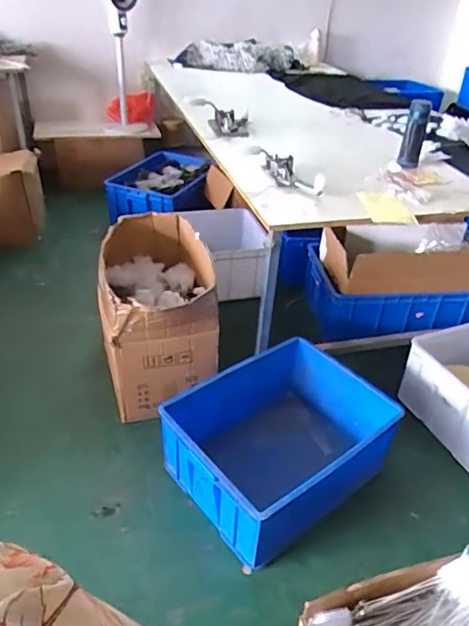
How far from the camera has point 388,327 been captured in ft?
6.175

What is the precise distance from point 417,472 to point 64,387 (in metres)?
1.220

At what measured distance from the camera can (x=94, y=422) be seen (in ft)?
5.711

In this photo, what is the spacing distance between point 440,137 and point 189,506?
4.980ft

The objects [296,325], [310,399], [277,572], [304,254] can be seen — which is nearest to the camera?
[277,572]

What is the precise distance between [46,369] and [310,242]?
3.751 ft

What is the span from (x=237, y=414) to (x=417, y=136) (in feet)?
3.391

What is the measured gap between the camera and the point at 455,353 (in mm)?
1684

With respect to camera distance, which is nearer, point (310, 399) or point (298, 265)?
point (310, 399)

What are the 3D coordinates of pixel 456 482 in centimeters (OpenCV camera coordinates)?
(63.9, 48.8, 143.3)

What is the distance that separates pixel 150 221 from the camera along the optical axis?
171.4cm

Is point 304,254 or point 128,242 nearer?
point 128,242

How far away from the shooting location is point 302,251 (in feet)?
6.772

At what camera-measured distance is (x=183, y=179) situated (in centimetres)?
256.6

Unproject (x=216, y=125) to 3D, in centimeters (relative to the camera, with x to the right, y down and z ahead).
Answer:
(-6.7, -69.1, 183.3)

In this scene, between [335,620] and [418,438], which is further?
[418,438]

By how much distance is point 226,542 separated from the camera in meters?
1.225

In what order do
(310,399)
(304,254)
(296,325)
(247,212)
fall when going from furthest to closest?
(247,212)
(304,254)
(296,325)
(310,399)

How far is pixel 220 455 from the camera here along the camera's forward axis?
1.547m

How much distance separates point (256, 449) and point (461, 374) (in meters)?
0.742

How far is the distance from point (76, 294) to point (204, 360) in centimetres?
68.0

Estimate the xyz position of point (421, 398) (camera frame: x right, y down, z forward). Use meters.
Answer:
(0.597, 0.272, 1.587)

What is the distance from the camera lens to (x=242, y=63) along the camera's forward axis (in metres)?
2.661
